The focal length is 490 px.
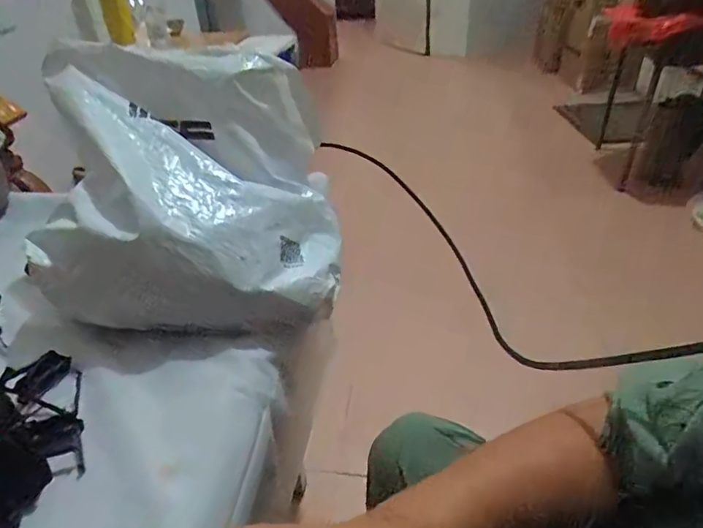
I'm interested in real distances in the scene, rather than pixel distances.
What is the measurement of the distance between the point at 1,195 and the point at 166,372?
0.391 m

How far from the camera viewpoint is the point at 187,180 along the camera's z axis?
45.7 centimetres

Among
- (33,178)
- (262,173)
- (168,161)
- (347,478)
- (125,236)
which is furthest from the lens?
(33,178)

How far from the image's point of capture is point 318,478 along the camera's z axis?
0.938m

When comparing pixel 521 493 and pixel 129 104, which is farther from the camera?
pixel 129 104

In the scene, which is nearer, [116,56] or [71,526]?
[71,526]

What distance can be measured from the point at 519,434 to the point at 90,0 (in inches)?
85.98

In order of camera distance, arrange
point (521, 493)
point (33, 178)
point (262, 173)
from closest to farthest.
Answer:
point (521, 493), point (262, 173), point (33, 178)

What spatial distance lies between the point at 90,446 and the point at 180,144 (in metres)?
0.281

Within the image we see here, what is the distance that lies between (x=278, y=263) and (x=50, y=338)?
221 millimetres

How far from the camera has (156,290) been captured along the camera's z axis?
430 millimetres

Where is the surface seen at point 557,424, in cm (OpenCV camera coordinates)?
(13.5, 10.5, 32.0)

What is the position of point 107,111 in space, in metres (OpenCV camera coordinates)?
(-0.236, -0.148, 0.474)

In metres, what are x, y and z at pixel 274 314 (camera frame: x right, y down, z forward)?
(-0.070, 0.046, 0.444)

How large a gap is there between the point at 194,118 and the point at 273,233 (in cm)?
15.8

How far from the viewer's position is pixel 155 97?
51.2 centimetres

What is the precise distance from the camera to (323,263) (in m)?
0.484

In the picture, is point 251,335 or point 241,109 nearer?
point 251,335

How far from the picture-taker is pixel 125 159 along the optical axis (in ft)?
1.446

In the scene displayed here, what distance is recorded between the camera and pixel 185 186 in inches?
17.81

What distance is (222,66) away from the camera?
19.98 inches

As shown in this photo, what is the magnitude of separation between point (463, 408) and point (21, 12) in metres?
2.014

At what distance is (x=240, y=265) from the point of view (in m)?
0.435
